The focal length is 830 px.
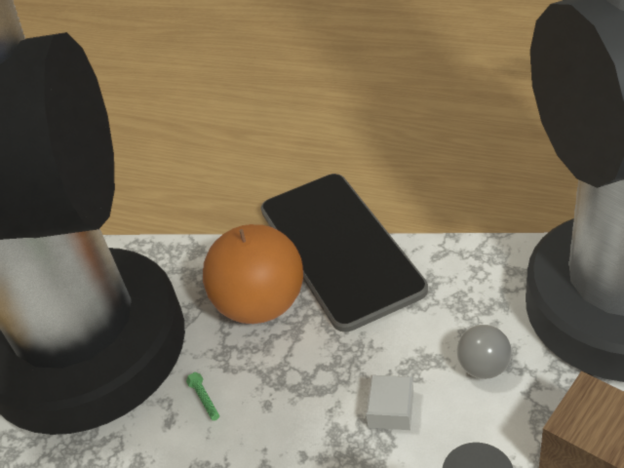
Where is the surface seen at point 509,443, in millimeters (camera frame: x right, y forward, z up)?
(118, 495, -125)

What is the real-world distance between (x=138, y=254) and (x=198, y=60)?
31.5 centimetres

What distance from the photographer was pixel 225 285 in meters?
0.55

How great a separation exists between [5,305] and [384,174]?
0.32 m

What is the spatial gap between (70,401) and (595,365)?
32.5 cm

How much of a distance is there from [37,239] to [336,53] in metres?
0.44

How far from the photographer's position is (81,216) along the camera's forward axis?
43.9cm

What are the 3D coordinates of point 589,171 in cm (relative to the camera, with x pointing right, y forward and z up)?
(14.2, 42.6, 3.2)

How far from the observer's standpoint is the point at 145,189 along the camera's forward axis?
71.7cm

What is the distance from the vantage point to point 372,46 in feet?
2.72

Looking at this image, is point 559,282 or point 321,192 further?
point 321,192

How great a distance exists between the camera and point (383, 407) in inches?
19.87

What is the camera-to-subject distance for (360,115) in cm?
75.0

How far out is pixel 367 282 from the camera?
1.939ft

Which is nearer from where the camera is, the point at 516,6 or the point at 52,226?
the point at 52,226

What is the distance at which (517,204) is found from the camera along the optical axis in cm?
64.2

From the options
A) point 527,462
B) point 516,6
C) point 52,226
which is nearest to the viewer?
point 52,226
